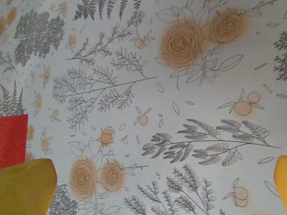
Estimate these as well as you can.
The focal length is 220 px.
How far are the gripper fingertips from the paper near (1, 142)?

0.339 m

